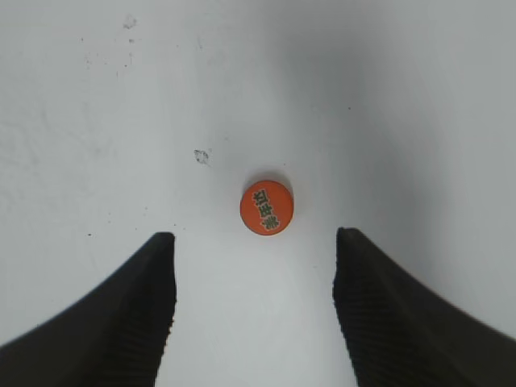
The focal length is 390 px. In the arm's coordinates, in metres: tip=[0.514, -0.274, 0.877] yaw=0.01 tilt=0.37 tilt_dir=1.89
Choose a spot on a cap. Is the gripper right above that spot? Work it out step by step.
Cap: pixel (266, 205)
Going straight down, the gripper lands at: (271, 217)
Offset right in the image ≈ -0.003 m
Offset up in the image ≈ 0.006 m
Image right, in the arm's axes = (cos(yaw), sin(yaw)) = (cos(0.01), sin(0.01)) = (1.000, 0.010)
Image up, in the arm's axes = (-sin(yaw), cos(yaw)) = (-0.010, 1.000)
Move = offset right × image right + offset up × image up = -0.003 × (1.000, 0.010) + 0.006 × (-0.010, 1.000) = (-0.003, 0.006) m
Goal = tip + move = (0.514, -0.274) + (-0.003, 0.006) = (0.511, -0.268) m
Length of the move = √((-0.003)² + 0.006²) = 0.007 m
Lined up (within 0.02 m)? 0.007 < 0.02, so yes
